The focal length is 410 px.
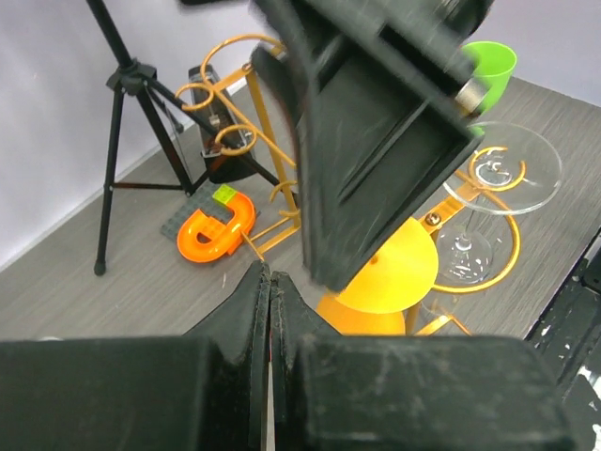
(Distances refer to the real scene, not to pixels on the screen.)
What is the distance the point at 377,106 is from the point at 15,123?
67.3cm

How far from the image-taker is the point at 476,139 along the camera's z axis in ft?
0.485

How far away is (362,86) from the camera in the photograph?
0.157m

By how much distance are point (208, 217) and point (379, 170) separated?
551 millimetres

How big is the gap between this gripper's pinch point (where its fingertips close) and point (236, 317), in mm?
56

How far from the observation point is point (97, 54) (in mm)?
657

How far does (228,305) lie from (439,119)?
4.12 inches

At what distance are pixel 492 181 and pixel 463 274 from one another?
35.1 cm

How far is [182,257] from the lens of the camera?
26.14 inches

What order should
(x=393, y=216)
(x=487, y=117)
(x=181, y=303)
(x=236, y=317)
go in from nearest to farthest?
(x=236, y=317) → (x=393, y=216) → (x=181, y=303) → (x=487, y=117)

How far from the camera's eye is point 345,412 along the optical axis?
0.031 meters

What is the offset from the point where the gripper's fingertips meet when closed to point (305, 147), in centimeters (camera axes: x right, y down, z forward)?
(1.3, -4.8, 0.7)

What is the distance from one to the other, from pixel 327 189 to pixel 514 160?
17.7cm

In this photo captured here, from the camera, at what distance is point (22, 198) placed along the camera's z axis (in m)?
0.680

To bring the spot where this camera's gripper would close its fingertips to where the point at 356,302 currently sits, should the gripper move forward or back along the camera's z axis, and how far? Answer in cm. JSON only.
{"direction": "forward", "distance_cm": 8.4}

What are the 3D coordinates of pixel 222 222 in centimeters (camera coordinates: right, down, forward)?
(-13.2, -0.6, 67.4)

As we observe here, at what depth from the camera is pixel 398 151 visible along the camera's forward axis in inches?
6.20

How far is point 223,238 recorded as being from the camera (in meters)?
0.640

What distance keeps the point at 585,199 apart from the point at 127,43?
31.10 inches

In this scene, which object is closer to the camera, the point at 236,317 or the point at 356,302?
the point at 236,317

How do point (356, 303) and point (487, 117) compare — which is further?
point (487, 117)

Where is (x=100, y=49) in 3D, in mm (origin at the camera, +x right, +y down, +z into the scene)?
(-334, -295, 658)

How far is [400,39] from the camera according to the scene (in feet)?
0.503

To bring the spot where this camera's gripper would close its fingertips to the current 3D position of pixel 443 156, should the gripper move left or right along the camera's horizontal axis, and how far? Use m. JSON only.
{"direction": "right", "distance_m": 0.065}

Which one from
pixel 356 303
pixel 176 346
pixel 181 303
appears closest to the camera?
pixel 176 346

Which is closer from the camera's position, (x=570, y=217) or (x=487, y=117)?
(x=570, y=217)

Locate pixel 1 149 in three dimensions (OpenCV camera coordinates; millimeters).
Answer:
(-477, -121, 617)
